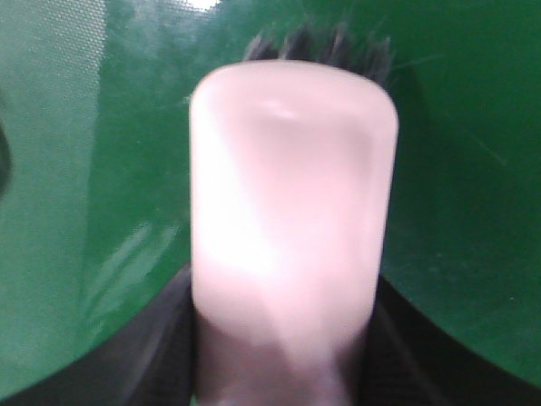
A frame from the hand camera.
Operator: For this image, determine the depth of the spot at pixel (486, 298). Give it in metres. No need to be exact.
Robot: roughly 0.18 m
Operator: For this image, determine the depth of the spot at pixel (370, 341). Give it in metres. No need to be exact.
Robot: roughly 0.11 m
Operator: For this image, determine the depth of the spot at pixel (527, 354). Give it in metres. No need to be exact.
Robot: roughly 0.19 m
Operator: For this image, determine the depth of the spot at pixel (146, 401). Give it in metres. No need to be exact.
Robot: roughly 0.08 m
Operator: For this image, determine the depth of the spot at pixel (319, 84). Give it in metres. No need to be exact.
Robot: roughly 0.09 m
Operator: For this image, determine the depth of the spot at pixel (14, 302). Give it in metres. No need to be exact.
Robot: roughly 0.20 m
